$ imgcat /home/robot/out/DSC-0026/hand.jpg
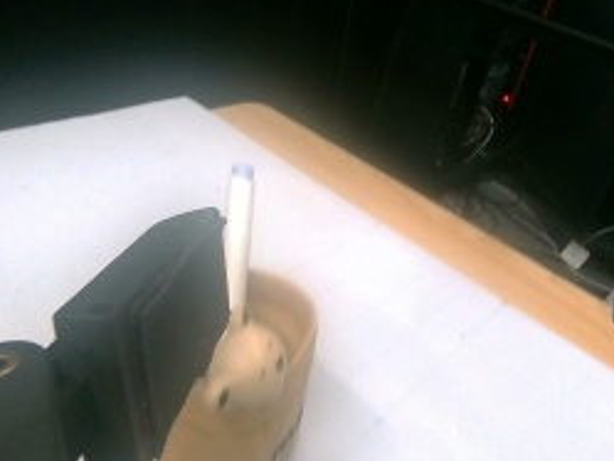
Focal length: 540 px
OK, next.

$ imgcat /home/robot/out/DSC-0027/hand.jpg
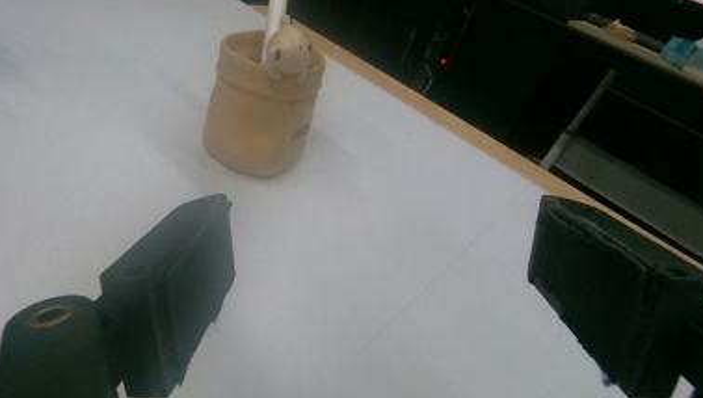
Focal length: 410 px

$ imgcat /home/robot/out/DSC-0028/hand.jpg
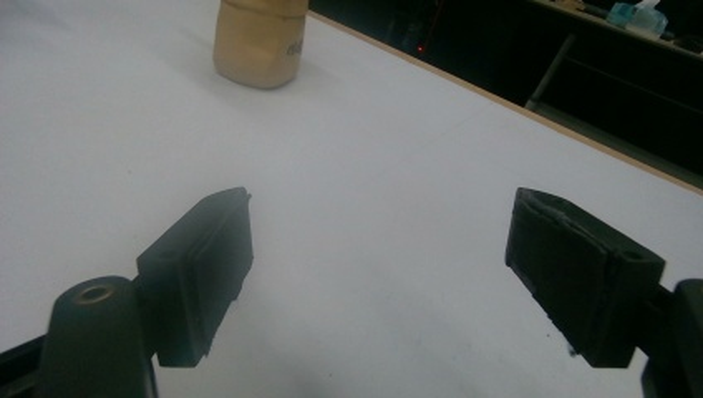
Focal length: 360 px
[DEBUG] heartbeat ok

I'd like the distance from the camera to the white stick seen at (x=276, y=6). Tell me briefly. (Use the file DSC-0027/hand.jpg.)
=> The camera is 0.251 m from the white stick seen at (x=276, y=6).
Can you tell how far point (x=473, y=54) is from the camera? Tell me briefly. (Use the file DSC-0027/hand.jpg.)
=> Approximately 1.830 m.
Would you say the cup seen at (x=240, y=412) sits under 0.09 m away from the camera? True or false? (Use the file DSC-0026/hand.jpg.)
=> false
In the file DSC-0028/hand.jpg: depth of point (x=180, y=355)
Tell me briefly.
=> Estimated at 0.067 m.
